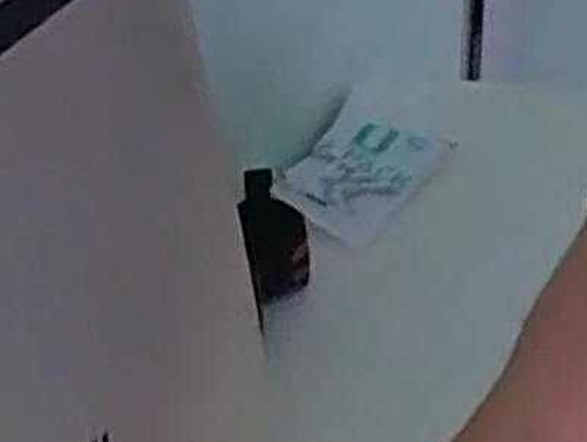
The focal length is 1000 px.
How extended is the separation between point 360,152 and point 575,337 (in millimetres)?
510

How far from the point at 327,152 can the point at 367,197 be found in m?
0.050

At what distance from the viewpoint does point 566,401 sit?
0.279 m

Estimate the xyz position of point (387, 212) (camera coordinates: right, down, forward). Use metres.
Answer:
(0.069, -0.006, 0.765)

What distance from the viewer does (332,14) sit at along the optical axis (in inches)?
51.31

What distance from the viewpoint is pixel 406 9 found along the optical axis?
58.50 inches

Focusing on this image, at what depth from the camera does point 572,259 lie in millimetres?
322

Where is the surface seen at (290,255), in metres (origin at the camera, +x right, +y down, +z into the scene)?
(-0.002, 0.022, 0.651)

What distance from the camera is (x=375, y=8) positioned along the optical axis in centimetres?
142.6

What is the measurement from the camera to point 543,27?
1.445m

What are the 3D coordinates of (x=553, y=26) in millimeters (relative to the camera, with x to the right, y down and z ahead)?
(356, -268, 1442)

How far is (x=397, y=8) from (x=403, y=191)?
740 mm

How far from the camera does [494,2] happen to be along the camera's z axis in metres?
1.440

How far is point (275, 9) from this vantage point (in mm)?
1160

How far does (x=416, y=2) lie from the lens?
1499 mm

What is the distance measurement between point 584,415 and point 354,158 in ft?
1.702
